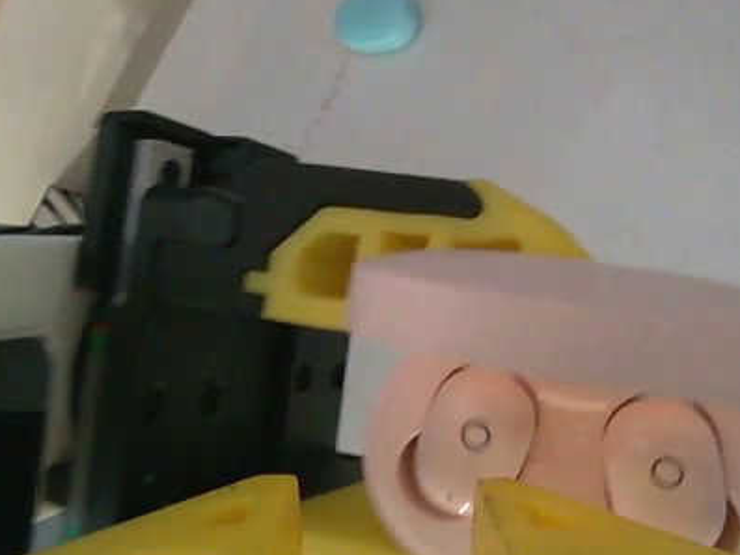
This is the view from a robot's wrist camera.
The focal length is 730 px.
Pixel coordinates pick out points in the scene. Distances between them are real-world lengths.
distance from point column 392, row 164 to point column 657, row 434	40.2 cm.
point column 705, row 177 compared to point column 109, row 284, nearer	Point column 109, row 284.
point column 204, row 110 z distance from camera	59.9 cm.
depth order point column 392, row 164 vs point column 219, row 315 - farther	Point column 392, row 164.
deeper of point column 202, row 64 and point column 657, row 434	Point column 202, row 64.
